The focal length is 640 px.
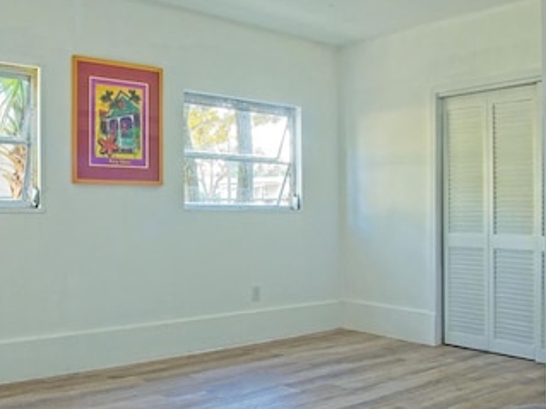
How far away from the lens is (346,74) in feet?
18.8

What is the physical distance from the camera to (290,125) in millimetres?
5488

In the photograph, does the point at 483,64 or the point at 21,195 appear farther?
the point at 483,64

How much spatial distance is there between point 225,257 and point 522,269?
2.12m

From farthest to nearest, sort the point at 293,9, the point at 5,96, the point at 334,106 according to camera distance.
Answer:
the point at 334,106 > the point at 293,9 > the point at 5,96

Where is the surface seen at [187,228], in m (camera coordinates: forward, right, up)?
(4.59, -0.63, -0.17)

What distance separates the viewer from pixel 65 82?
3.91 metres

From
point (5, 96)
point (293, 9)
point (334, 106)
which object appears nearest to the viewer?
point (5, 96)

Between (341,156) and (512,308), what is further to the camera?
(341,156)

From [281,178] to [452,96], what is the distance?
1473 mm

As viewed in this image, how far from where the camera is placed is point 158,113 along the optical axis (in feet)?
14.5

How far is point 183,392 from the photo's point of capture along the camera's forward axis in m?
3.57

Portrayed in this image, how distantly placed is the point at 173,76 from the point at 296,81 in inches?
50.3

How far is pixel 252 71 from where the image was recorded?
5050mm

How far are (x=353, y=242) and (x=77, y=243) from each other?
2588 millimetres

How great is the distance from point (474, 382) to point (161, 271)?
2.12 m

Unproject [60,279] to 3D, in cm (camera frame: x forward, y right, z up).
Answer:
(387, -134, -48)

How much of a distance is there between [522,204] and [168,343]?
270 centimetres

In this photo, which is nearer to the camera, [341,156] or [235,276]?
[235,276]

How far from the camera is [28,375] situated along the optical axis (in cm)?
369

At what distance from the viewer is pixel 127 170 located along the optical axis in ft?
13.9

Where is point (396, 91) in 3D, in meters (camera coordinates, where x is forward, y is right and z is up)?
(5.40, 0.99, 0.93)

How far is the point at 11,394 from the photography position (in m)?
3.40
